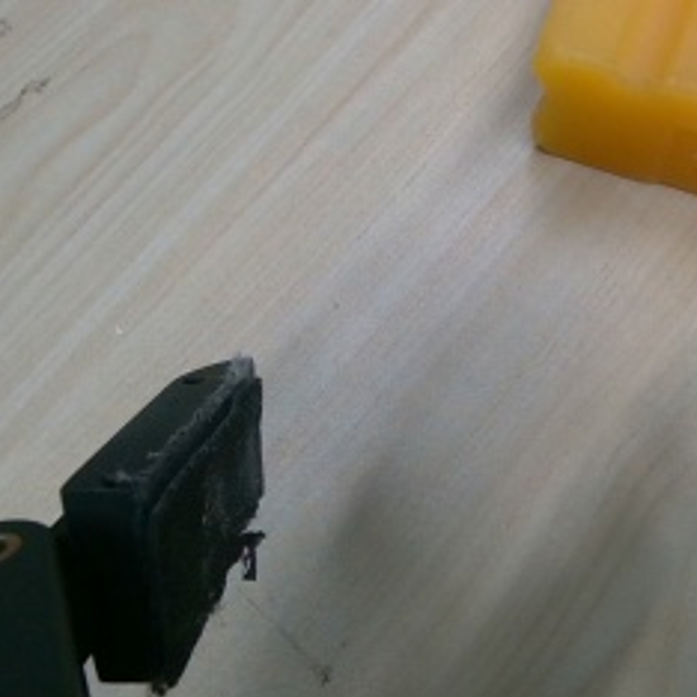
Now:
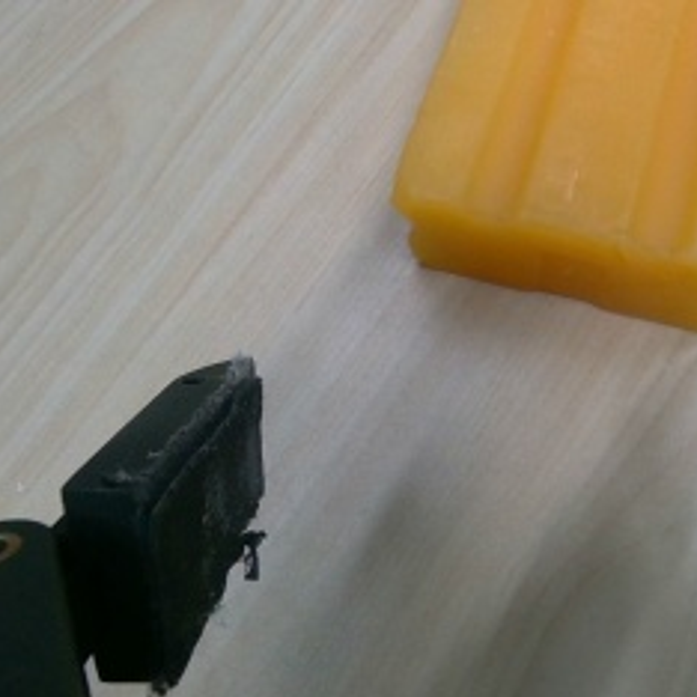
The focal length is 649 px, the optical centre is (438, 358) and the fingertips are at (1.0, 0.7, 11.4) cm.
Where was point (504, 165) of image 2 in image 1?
[658, 22]
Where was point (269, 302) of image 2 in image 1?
[380, 175]
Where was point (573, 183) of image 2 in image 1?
out of view
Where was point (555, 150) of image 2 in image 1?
out of view
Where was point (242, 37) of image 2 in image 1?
out of view
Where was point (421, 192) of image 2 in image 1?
[567, 50]
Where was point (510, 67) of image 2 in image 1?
out of view
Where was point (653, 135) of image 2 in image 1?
out of view
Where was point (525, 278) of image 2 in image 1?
[648, 165]
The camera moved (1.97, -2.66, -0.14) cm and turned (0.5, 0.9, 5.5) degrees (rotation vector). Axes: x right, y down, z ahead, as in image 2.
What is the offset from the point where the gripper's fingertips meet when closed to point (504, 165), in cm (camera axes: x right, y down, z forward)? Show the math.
Same point in image 1: (658, 22)
Lens distortion: small
Corrected for the turn = (658, 22) rotated by (-0.5, -0.9, -5.5) degrees = (613, 12)
Shift in y = 12 - 165 = -153 px
Pixels from centre = 12 - 358 = -346 px
Depth = (focal length × move down - pixels from centre × move ahead) / shift = (649 × (-2.66) - (-346) × (-0.14)) / (-153) = (-1726.34 - 48.44) / (-153) = -1774.78 / (-153) = 11.6 cm
Right of the camera = (x - centre x) × depth / focal length = (504 - 438) × 11.6 / 649 = 1.2 cm
Down from the camera = (y - centre y) × depth / focal length = (165 - 358) × 11.6 / 649 = -3.4 cm
From the fingertips = (right, down, depth) - fingertips = (1.2, -3.4, 11.6) - (1.0, 0.7, 11.4) = (0.2, -4.1, 0.2) cm
If I closed now, would that point be between the fingertips? no
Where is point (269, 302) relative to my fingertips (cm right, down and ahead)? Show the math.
Same point in image 1: (380, 175)
Lens distortion: small
Corrected for the turn = (380, 175) rotated by (-0.5, -0.9, -5.5) degrees = (353, 188)
Shift in y = 188 - 302 = -114 px
Pixels from centre = 188 - 358 = -170 px
Depth = (focal length × move down - pixels from centre × move ahead) / shift = (649 × (-2.66) - (-170) × (-0.14)) / (-114) = (-1726.34 - 23.8) / (-114) = -1750.14 / (-114) = 15.4 cm
Right of the camera = (x - centre x) × depth / focal length = (269 - 438) × 15.4 / 649 = -4.0 cm
Down from the camera = (y - centre y) × depth / focal length = (302 - 358) × 15.4 / 649 = -1.3 cm
From the fingertips = (right, down, depth) - fingertips = (-4.0, -1.3, 15.4) - (1.0, 0.7, 11.4) = (-5.0, -2.0, 4.0) cm
If I closed now, would that point be between the fingertips? no
